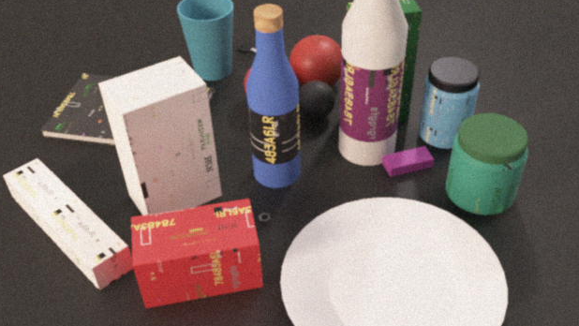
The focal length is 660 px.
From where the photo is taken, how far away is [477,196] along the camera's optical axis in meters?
0.763

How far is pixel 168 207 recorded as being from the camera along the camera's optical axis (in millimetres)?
786

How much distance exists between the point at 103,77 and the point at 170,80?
0.324 meters

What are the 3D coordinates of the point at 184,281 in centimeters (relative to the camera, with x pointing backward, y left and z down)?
(-68.6, 10.9, 12.3)

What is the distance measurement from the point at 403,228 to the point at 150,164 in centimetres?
29.7

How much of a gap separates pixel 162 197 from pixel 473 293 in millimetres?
367

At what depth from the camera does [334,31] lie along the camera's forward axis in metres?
1.107

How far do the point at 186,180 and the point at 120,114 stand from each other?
5.05 inches

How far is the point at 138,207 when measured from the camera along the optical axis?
2.662ft

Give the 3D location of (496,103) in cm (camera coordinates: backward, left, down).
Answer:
(-95.1, -30.3, -8.8)

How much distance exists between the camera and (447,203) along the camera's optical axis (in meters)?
0.803

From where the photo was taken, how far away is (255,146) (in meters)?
0.802

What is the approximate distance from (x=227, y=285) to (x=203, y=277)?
0.098 ft

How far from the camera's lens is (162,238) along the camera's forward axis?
0.681 metres

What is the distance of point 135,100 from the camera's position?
691 mm

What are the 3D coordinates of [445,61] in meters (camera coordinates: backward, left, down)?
(-0.843, -0.202, -0.132)

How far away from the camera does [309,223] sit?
75.4 centimetres
